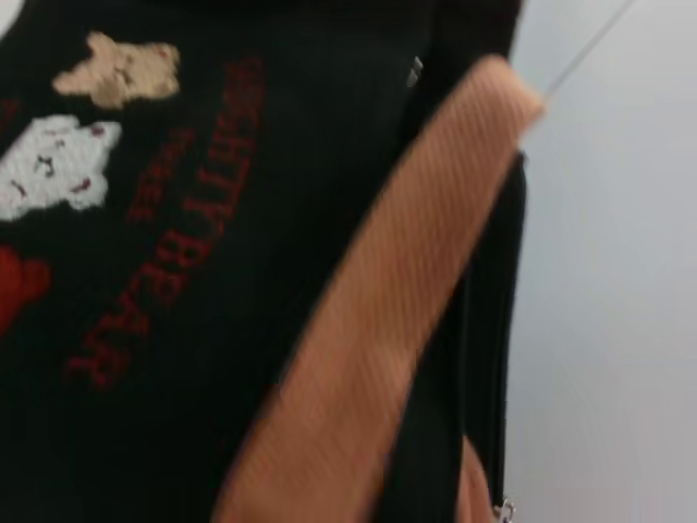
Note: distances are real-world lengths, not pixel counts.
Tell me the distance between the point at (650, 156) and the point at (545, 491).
Roughly 31.1 cm in a straight line.
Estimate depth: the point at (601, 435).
Somewhere near 50.4 cm.
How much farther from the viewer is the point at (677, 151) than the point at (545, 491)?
I'd say 8.9 cm.
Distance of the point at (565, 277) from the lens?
I'd estimate 58.2 cm.
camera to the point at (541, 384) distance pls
Approximately 54.5 cm.
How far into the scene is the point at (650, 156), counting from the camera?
The depth is 60.0 cm.
